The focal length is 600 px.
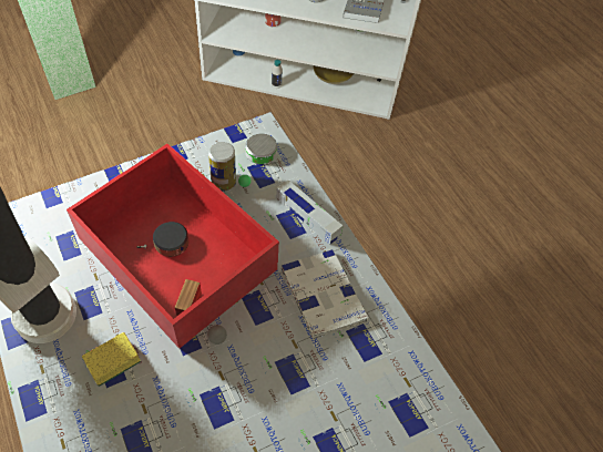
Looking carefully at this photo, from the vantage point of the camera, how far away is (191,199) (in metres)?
1.525

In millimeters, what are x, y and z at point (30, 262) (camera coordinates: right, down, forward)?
(-518, 68, 1099)

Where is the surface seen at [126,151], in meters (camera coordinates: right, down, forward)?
(-0.759, -0.327, 2.558)

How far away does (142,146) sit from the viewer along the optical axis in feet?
8.455

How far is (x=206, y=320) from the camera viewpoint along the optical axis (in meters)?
1.307

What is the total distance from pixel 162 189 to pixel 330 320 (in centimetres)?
55.8

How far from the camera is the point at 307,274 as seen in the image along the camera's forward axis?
1405 millimetres

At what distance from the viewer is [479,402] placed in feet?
6.645

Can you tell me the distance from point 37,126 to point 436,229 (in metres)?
1.781

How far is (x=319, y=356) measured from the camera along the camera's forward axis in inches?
51.50

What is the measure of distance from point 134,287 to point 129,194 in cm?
30.2

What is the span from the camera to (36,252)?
1.138 meters

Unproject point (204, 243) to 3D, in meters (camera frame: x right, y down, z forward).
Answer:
(-0.237, 0.042, 1.452)

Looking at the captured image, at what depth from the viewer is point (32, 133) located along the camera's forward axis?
2.587 meters

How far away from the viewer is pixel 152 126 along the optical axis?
2648 mm

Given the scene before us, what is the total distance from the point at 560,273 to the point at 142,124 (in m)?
1.800
